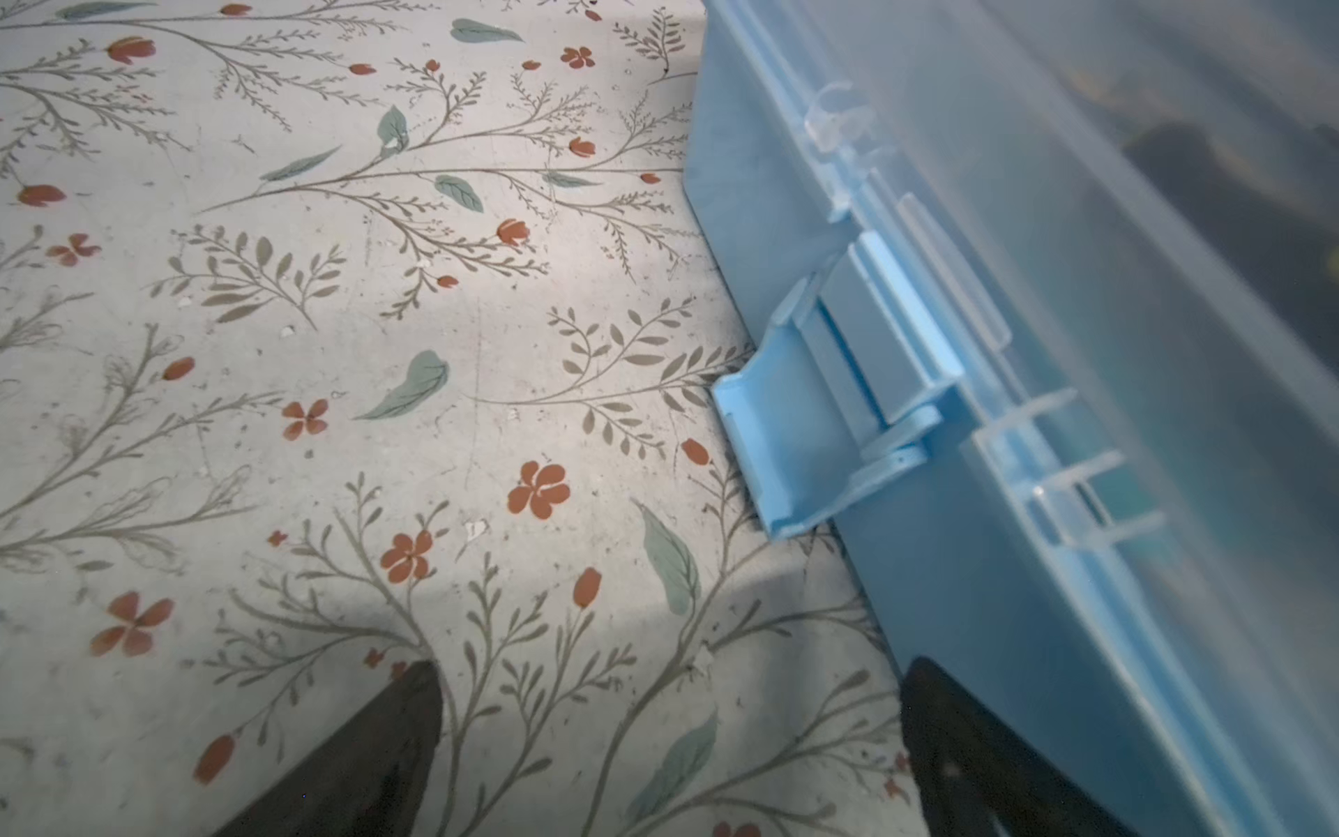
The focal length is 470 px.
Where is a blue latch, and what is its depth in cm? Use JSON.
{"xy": [830, 413], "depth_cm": 11.6}
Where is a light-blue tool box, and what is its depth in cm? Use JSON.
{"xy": [1067, 562], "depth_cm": 7.0}
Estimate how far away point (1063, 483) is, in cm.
7.1
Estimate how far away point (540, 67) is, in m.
0.22
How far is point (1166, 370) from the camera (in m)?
0.06
